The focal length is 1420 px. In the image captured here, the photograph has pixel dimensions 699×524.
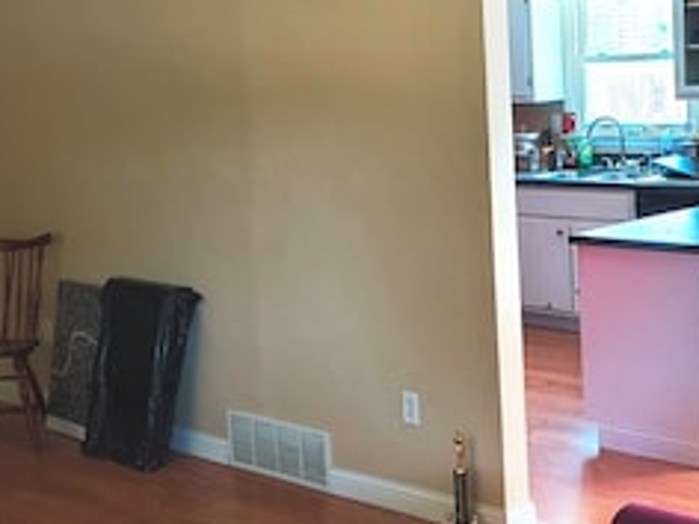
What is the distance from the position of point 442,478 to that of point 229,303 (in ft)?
3.90

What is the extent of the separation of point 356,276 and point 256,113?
731mm

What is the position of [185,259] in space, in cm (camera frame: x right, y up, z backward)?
(-63, 1, -558)

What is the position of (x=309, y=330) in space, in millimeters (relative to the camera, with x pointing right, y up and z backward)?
(-140, -242, -5098)

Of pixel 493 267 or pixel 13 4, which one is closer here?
pixel 493 267

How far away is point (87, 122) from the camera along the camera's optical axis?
19.6 ft

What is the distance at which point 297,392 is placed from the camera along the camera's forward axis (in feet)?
17.0

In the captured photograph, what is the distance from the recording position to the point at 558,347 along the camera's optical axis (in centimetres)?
714

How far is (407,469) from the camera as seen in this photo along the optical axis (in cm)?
482

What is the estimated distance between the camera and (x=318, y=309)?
505 cm

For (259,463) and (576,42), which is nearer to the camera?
(259,463)

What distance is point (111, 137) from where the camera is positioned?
5849 mm

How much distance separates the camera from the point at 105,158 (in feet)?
19.4

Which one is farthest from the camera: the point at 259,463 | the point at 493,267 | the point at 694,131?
the point at 694,131

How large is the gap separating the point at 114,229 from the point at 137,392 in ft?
2.43

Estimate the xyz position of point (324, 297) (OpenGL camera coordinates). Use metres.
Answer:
(-0.09, -0.12, -5.02)

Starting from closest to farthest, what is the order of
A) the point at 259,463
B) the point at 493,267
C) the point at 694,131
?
the point at 493,267, the point at 259,463, the point at 694,131

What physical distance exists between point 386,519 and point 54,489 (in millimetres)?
1346

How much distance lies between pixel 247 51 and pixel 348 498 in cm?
163

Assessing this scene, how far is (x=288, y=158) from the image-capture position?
5.04m

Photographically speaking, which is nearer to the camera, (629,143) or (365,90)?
(365,90)

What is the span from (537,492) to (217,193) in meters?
1.62

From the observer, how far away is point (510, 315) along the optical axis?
4.46 meters
